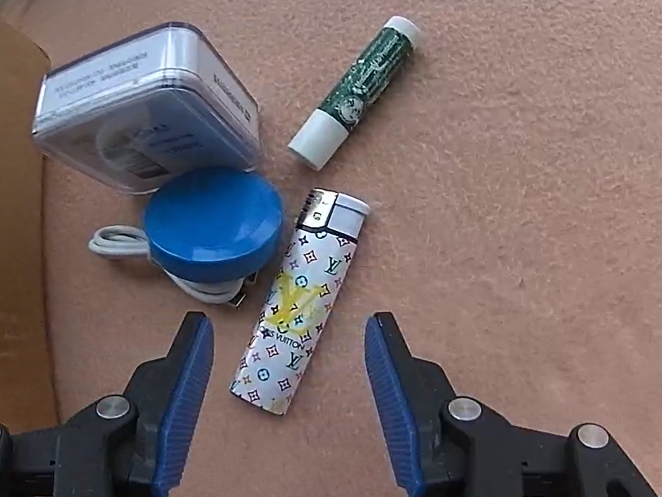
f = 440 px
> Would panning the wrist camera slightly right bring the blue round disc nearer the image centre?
no
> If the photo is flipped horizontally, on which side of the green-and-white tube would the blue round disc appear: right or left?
right
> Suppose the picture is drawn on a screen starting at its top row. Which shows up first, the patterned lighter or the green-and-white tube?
the green-and-white tube
